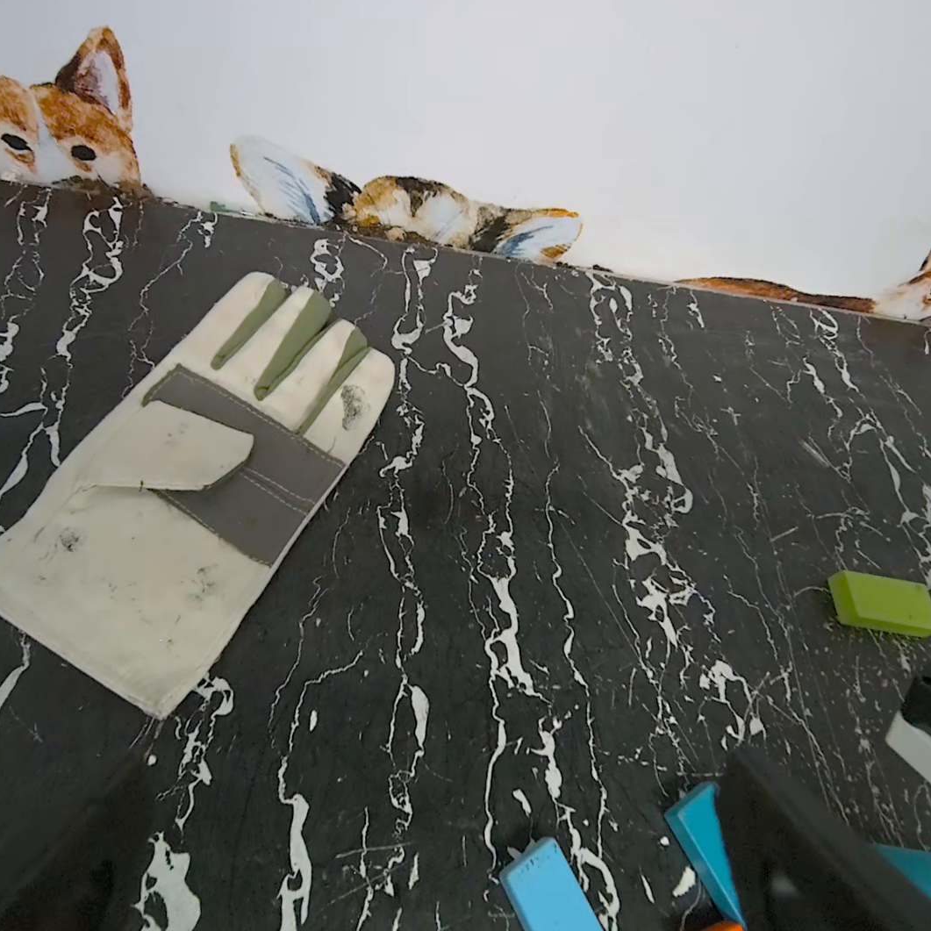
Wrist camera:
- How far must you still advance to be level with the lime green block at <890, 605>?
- Roughly 22.9 centimeters.
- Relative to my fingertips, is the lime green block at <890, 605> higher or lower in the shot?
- The lime green block at <890, 605> is higher in the shot.
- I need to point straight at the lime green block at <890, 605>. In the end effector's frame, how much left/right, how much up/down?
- It's 29.0 centimeters right and 16.5 centimeters down in the gripper's frame.
